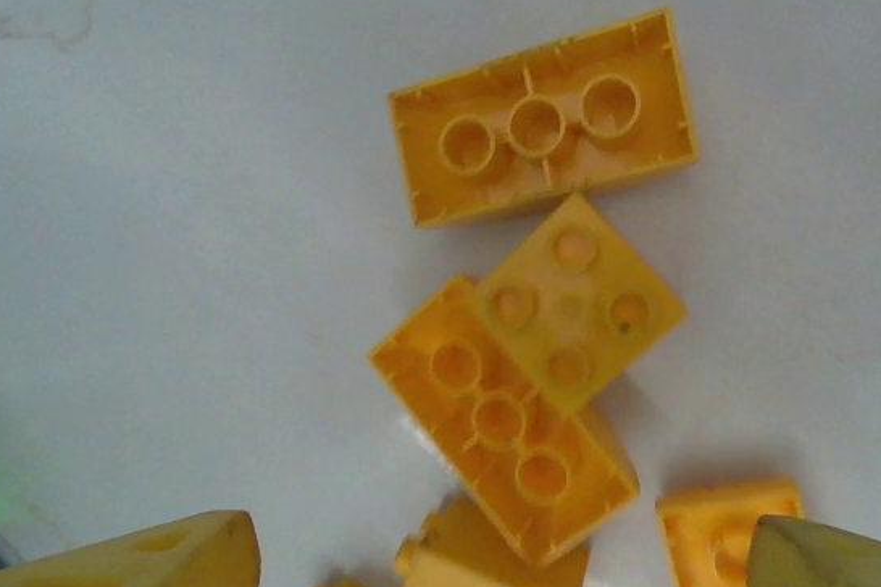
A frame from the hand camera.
1. Is the orange studded lego near (551, 474) past the 0.08 meters mark from the gripper's fingertips when measured in a straight line? Return a boolean.
false
2. Is the yellow-orange lego near (528, 128) within 0.05 meters of the gripper's fingertips, taking the shortest straight path? Return a boolean.
false
